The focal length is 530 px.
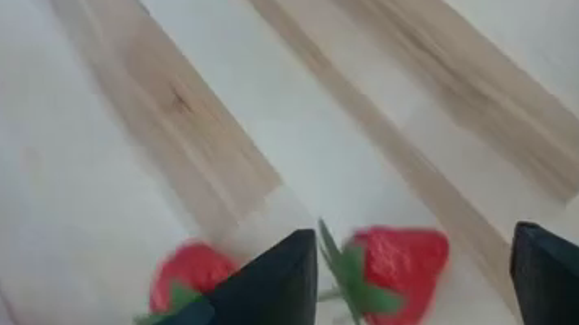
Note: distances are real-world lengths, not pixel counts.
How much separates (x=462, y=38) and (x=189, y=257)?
0.119 m

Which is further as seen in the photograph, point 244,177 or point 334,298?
point 244,177

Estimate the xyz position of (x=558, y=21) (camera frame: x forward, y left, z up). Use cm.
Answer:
(16.2, -8.8, 4.6)

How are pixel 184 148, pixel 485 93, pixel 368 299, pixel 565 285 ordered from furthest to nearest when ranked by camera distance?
pixel 184 148 > pixel 485 93 > pixel 368 299 > pixel 565 285

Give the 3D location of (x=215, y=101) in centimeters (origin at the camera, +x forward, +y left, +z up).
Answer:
(21.8, 2.9, 2.5)

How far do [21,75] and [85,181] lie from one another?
71 mm

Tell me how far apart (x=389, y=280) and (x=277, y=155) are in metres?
0.074

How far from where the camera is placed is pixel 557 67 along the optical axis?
0.524 ft

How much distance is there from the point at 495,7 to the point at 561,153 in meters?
0.056

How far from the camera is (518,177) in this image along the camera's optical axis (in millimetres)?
159

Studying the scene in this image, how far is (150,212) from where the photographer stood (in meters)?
0.222

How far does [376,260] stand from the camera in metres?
0.145

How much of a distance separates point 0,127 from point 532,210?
244mm

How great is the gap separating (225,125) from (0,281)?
0.128m

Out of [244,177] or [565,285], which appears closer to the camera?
[565,285]

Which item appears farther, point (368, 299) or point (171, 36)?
point (171, 36)

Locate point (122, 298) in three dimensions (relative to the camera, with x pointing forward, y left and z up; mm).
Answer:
(220, 65, -54)

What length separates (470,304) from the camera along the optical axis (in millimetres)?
159

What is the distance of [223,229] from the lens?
0.205 meters

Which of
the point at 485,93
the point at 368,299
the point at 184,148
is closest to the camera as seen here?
the point at 368,299

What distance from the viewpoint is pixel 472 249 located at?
0.531 ft

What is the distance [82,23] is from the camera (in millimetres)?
261

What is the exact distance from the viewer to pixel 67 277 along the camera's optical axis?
0.235 metres
